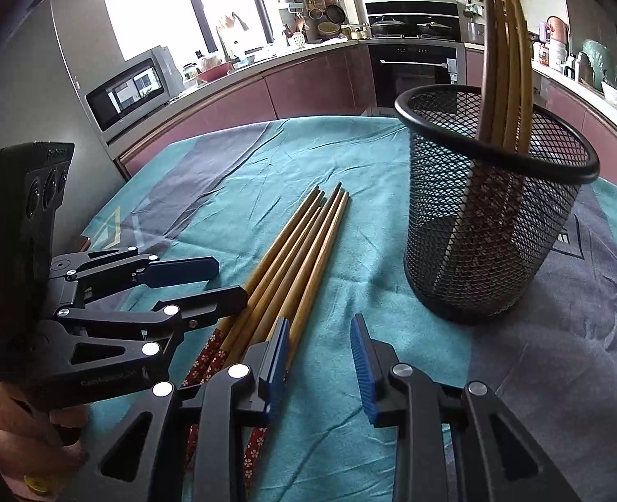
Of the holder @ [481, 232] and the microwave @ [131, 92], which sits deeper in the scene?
the microwave
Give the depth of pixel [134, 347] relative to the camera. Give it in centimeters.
7.4 centimeters
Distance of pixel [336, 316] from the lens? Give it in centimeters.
12.8 centimeters
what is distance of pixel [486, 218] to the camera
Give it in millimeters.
69 millimeters
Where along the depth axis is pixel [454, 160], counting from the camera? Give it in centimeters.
6.6 centimeters
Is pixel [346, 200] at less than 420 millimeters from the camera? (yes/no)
yes
